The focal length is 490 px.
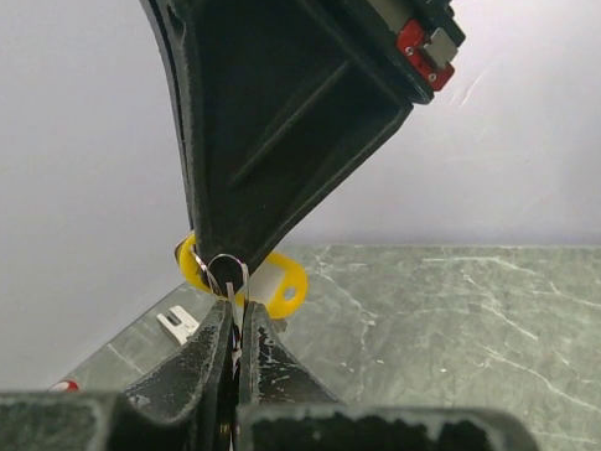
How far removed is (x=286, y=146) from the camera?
0.469 feet

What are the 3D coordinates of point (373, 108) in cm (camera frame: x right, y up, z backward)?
(2.0, 3.3, -14.0)

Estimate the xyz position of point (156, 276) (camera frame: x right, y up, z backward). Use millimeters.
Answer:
(-249, -89, -822)

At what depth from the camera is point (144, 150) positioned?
79.6cm

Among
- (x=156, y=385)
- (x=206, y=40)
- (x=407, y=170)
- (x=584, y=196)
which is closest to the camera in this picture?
(x=156, y=385)

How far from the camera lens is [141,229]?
0.796 metres

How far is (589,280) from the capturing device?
21.89 inches

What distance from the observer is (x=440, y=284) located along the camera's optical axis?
628mm

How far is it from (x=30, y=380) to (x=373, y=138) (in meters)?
0.688

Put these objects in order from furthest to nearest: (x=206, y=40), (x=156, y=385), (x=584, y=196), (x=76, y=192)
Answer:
(x=76, y=192), (x=584, y=196), (x=206, y=40), (x=156, y=385)

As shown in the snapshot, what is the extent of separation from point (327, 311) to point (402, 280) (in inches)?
4.31

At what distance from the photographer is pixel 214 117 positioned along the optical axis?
13.3 cm

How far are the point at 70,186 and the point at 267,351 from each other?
67.7 centimetres

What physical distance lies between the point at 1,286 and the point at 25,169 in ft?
0.531

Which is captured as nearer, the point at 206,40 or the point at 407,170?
the point at 206,40

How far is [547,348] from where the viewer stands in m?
0.474

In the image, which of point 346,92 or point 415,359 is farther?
point 415,359

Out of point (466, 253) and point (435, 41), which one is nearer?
point (435, 41)

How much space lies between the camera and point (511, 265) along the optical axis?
62.6cm

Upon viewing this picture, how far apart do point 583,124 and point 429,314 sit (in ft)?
0.974

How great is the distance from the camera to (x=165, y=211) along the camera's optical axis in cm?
83.5

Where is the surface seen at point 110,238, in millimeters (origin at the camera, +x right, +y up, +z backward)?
(-300, -20, -747)
